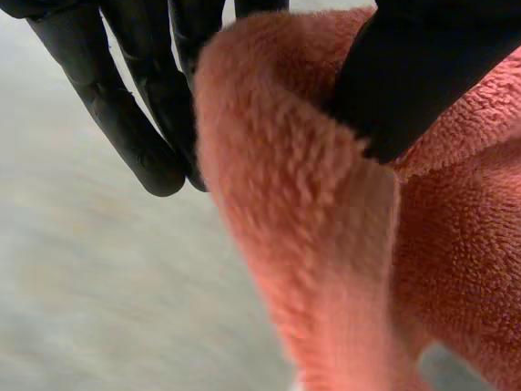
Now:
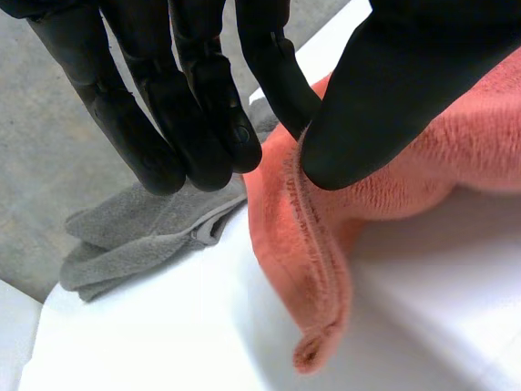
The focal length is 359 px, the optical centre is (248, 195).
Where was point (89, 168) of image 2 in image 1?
[213, 374]
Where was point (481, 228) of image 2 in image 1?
out of view
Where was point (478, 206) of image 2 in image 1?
out of view
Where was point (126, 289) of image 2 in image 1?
out of view
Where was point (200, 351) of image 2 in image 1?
out of view
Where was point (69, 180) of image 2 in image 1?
out of view
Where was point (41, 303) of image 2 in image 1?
out of view
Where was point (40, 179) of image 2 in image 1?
out of view
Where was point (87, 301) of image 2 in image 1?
out of view
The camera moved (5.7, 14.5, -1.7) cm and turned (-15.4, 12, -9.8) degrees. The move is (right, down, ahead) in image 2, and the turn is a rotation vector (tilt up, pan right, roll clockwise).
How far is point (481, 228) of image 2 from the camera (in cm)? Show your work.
In image 1: out of view, so can't triangulate
Depth by eye ≈ 19.6 cm
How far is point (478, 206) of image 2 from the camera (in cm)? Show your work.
In image 1: out of view, so can't triangulate
Depth by eye ≈ 20.5 cm
